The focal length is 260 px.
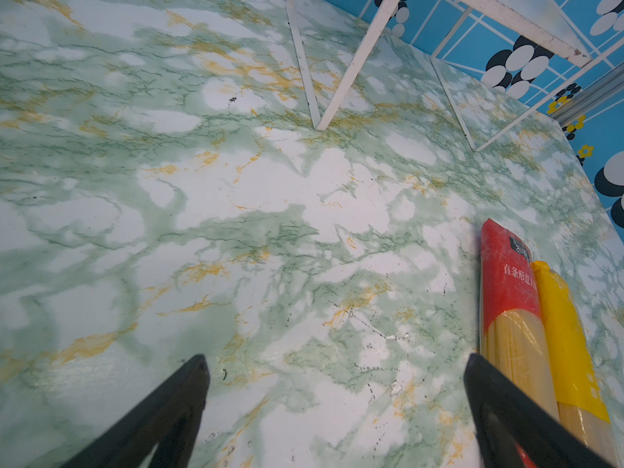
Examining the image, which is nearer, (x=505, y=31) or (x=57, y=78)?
(x=57, y=78)

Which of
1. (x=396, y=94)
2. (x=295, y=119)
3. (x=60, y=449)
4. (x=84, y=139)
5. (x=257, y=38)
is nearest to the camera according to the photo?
(x=60, y=449)

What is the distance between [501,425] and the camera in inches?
2.89

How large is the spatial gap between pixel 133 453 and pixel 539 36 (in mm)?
374

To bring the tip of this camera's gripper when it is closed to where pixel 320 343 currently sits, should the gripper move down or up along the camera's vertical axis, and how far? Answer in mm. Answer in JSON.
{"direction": "down", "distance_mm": 34}

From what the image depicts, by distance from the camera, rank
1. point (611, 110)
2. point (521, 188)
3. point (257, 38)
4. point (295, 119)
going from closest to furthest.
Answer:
point (295, 119) < point (257, 38) < point (521, 188) < point (611, 110)

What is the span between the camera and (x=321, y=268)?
232mm

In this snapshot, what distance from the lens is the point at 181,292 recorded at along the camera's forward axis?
190 millimetres

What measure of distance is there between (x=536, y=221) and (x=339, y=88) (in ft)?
1.276

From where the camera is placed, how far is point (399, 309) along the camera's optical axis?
0.245m

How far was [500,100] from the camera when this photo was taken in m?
0.516

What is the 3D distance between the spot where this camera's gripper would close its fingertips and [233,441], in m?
0.118

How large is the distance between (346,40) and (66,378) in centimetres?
44.7

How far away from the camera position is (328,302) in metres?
0.223

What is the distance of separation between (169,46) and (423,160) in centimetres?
31.1

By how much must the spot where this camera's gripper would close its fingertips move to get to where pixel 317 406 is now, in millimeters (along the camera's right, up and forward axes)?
(-3, -69, 97)

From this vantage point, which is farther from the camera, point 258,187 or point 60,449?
point 258,187

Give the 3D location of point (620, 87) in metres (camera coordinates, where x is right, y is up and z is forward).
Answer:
(0.725, 0.321, 0.527)

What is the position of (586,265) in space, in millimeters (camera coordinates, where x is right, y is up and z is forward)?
(462, -51, 402)

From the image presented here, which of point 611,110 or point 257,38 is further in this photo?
point 611,110

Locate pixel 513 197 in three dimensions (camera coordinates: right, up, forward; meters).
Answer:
(0.326, 0.055, 0.392)

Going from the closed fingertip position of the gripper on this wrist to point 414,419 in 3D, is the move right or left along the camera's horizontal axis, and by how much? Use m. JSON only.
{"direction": "right", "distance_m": 0.075}

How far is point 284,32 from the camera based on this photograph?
329mm

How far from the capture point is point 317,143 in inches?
11.07

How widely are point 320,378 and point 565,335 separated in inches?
11.06

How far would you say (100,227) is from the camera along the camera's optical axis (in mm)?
187

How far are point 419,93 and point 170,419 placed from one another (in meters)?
0.465
